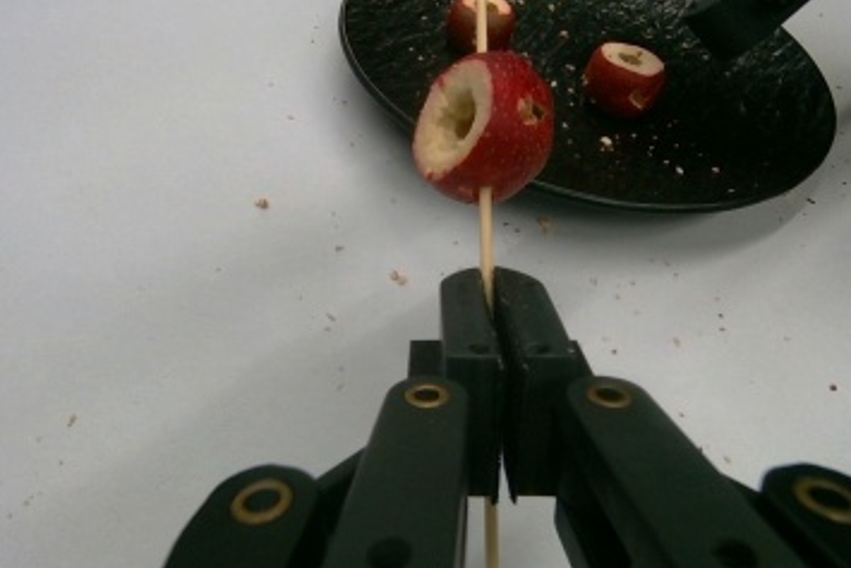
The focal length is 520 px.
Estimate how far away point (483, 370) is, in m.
0.076
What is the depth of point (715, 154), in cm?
19.7
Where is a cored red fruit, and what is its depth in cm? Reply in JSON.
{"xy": [485, 128], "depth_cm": 8.6}
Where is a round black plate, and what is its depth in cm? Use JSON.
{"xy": [705, 152], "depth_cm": 19.8}
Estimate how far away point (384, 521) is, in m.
0.050
